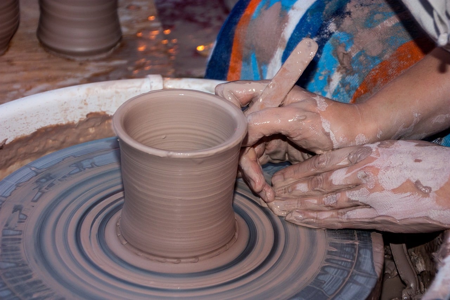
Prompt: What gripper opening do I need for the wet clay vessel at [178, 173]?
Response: 3.9 inches

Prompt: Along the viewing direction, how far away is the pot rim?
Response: 23.3 inches

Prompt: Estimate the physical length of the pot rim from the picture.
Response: 4.4 inches

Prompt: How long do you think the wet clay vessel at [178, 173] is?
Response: 5.9 inches

